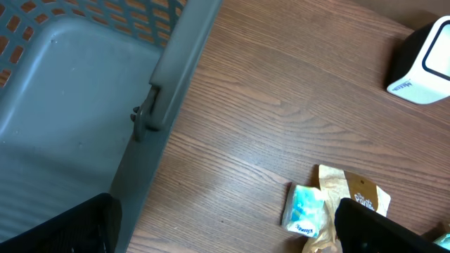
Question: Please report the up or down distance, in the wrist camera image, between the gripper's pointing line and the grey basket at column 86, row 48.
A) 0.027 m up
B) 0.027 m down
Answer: A)

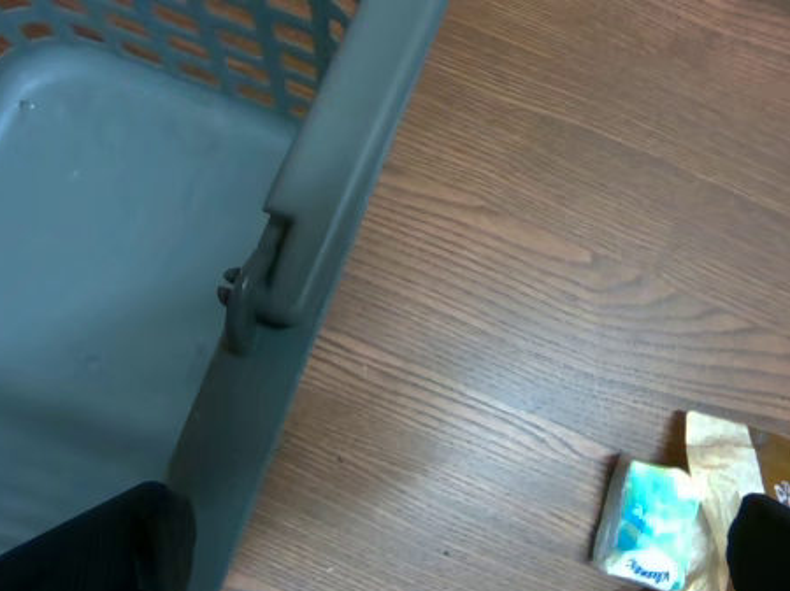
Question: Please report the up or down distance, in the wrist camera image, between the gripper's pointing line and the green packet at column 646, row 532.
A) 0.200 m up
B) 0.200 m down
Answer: B)

